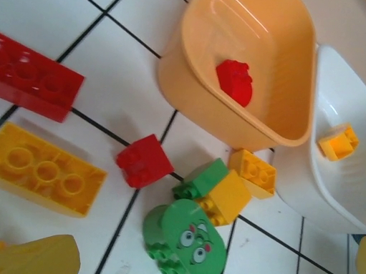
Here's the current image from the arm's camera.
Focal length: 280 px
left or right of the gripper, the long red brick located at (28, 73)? left
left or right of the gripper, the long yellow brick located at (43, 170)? left
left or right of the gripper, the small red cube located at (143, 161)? left
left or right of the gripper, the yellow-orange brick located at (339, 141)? right
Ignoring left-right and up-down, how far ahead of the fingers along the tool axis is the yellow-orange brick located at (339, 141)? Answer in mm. 276
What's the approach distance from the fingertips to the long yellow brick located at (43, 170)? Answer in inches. 2.9
